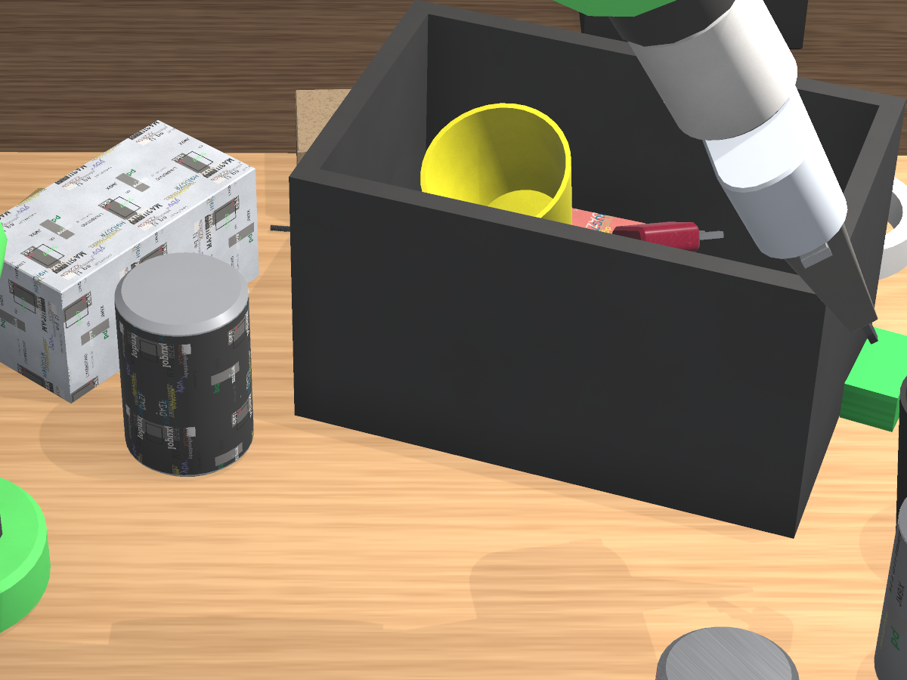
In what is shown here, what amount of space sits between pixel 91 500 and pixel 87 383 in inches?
3.75

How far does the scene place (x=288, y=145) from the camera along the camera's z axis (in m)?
2.82

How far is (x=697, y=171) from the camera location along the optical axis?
1553 millimetres

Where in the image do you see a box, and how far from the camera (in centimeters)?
[107, 240], 151.3 centimeters

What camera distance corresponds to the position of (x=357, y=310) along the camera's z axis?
145.7 cm

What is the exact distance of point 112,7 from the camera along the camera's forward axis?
3040 mm

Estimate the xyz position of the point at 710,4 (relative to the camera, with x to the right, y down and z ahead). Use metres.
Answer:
(0.110, -0.144, 1.112)

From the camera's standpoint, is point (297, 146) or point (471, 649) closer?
point (471, 649)

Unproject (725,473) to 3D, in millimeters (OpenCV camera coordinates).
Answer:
(150, 74, 1435)

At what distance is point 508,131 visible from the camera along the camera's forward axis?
1.50m

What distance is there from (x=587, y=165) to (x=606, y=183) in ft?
0.05

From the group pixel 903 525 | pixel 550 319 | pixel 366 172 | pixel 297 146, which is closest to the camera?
pixel 903 525

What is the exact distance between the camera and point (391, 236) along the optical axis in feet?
4.65

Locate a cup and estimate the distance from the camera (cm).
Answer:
(503, 162), 151.9 cm

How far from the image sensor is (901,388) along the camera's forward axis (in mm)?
1385

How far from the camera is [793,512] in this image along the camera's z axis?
1.44 m

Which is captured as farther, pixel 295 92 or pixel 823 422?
pixel 295 92

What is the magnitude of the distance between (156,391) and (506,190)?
250 mm

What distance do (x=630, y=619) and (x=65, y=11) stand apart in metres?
1.81
